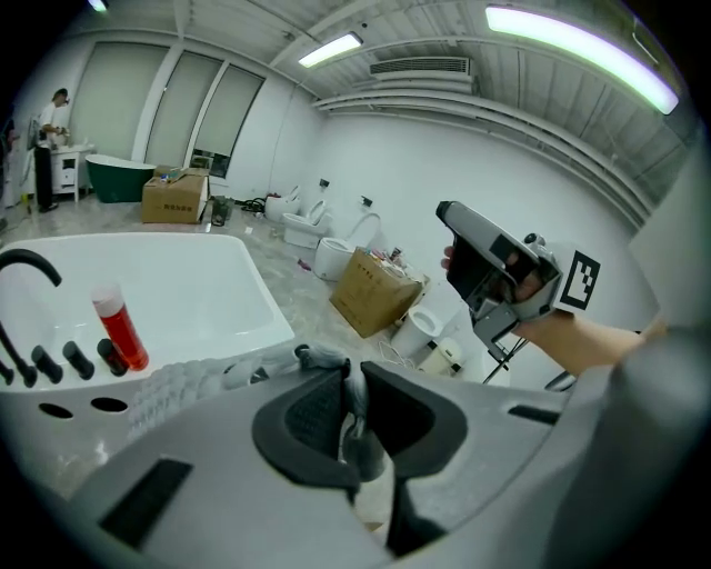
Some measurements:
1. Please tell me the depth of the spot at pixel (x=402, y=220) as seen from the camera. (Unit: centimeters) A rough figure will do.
211 centimeters
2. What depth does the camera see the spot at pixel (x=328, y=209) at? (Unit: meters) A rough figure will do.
2.60 meters
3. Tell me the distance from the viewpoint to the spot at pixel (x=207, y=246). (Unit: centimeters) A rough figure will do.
68 centimeters
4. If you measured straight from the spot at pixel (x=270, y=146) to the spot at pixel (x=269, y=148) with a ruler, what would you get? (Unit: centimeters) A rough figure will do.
5 centimeters
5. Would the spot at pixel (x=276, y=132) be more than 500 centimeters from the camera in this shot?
no
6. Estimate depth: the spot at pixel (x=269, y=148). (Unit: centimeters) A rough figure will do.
276 centimeters
